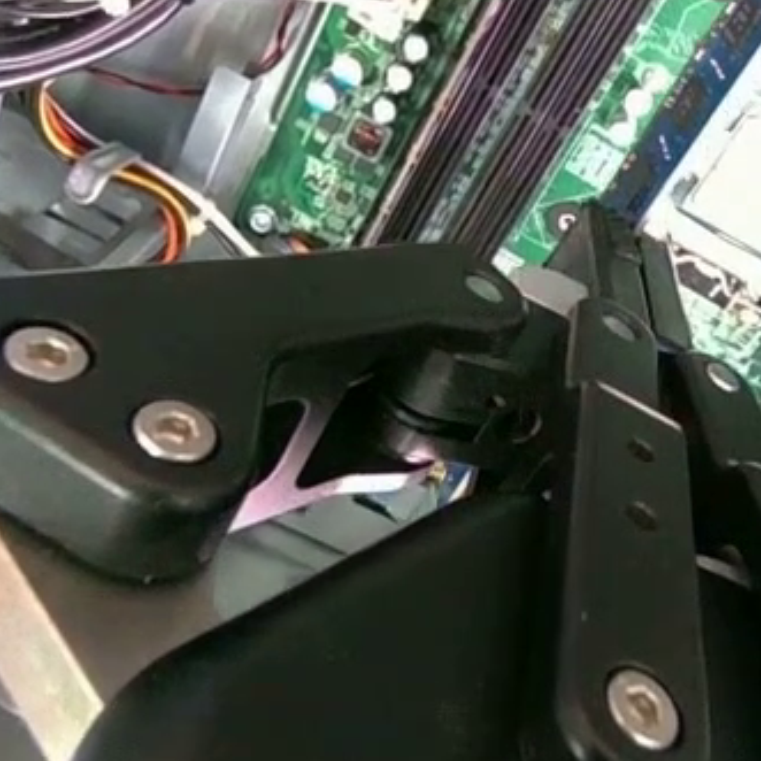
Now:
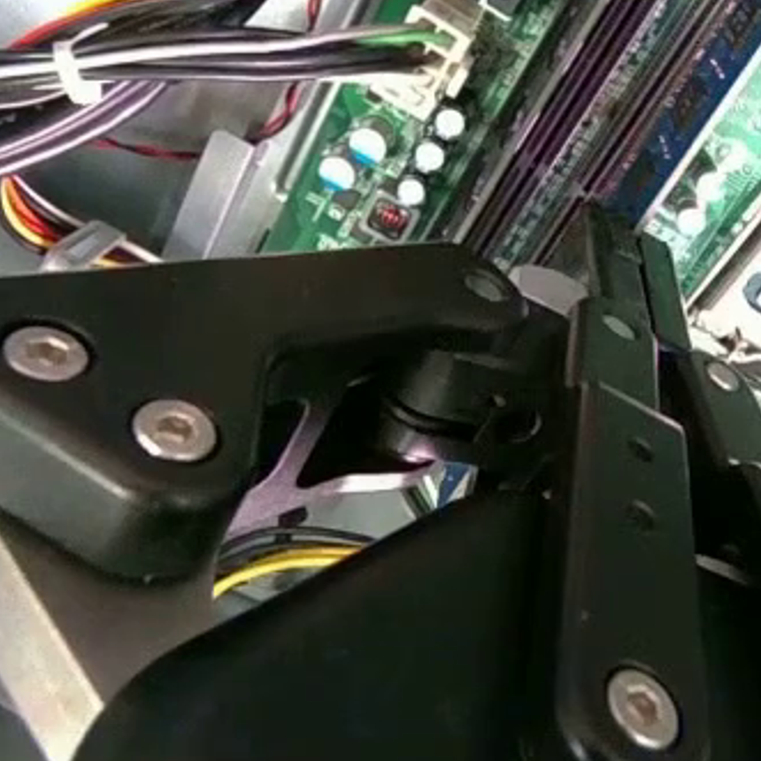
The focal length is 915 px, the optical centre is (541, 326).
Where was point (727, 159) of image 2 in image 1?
[651, 81]
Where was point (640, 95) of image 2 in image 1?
[573, 25]
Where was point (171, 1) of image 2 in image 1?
out of view
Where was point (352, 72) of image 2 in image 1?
out of view
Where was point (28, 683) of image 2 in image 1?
on the gripper
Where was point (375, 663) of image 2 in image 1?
on the gripper
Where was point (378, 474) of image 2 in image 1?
on the gripper
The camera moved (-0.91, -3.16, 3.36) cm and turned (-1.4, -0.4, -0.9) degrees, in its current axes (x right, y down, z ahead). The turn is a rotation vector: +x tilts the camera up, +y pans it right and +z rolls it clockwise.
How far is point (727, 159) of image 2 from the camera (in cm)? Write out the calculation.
In image 1: (651, 81)
Lens distortion: small
Corrected for the turn = (651, 81) rotated by (1.4, 0.4, 0.9) degrees = (662, 58)
Disparity in y = 58 − 159 = -101 px
Pixels from centre = 58 − 326 = -268 px
Depth = (focal length × move down − pixels from centre × move ahead) / disparity = (915 × (-3.16) − (-268) × 3.36) / (-101) = (-2891.4 − (-900.48)) / (-101) = -1990.92 / (-101) = 19.7 cm
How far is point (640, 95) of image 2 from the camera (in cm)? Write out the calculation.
In image 1: (573, 25)
Lens distortion: small
Corrected for the turn = (573, 25) rotated by (1.4, 0.4, 0.9) degrees = (585, 1)
Disparity in y = 1 − 95 = -94 px
Pixels from centre = 1 − 326 = -325 px
Depth = (focal length × move down − pixels from centre × move ahead) / disparity = (915 × (-3.16) − (-325) × 3.36) / (-94) = (-2891.4 − (-1092)) / (-94) = -1799.4 / (-94) = 19.1 cm
